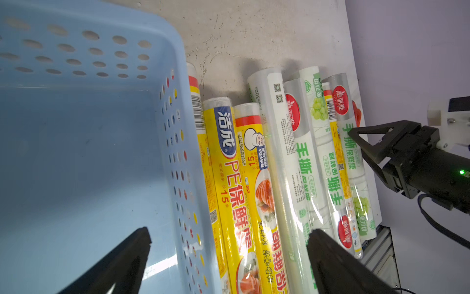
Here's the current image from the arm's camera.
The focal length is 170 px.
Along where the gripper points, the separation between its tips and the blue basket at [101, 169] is 0.064 m.
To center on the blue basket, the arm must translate left.
